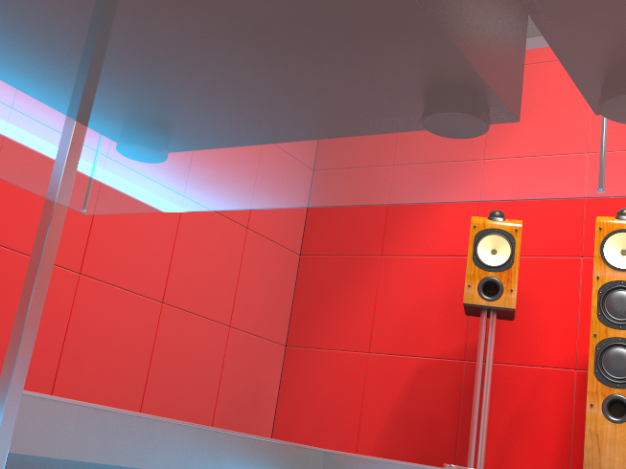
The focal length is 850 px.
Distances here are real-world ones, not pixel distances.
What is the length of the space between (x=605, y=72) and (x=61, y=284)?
9.67 feet

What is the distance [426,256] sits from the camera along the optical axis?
4.26 m

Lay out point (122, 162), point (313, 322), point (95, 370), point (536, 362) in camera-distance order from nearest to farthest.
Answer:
point (122, 162) < point (95, 370) < point (536, 362) < point (313, 322)

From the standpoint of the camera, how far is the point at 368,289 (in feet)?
14.4

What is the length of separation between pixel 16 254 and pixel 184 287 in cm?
94

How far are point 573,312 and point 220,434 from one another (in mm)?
1782

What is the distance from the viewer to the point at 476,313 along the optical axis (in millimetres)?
3572

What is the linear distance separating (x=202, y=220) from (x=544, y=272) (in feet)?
5.19

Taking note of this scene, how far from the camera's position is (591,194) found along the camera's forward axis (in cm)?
80

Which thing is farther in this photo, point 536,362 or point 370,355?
point 370,355

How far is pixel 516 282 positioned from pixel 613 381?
1.75 feet

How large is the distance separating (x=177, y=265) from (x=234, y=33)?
3.29m

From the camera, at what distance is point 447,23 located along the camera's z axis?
53cm

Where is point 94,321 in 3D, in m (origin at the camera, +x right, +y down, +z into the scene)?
(-0.88, 0.35, 3.40)

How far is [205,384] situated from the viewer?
13.1 feet

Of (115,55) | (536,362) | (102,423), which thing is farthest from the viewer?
(536,362)

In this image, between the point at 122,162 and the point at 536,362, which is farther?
the point at 536,362

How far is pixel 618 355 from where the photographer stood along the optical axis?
3113 millimetres

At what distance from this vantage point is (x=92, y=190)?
3.42 feet

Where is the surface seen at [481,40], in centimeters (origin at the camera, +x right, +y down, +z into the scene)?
(11, -12, 55)

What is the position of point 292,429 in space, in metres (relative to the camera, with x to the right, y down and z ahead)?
(-0.10, 0.99, 4.37)

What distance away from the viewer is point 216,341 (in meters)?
4.05
